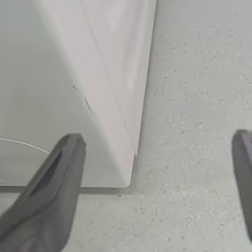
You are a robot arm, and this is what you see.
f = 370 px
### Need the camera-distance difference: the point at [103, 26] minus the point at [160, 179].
-4.9 in

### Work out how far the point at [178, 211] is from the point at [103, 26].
8.6 in

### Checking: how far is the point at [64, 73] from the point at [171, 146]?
9.3 in

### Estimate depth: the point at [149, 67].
21.4 in

